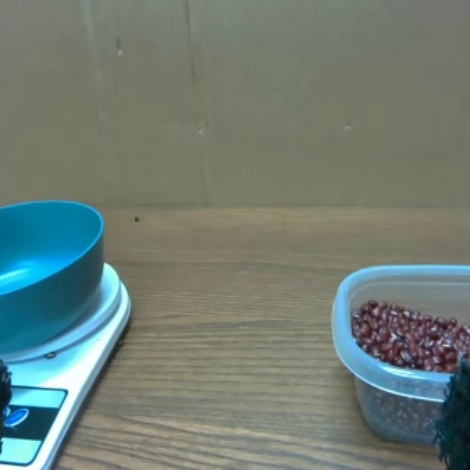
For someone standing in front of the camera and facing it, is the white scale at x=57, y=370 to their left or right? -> right
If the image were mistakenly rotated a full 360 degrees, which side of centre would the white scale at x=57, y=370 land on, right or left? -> left
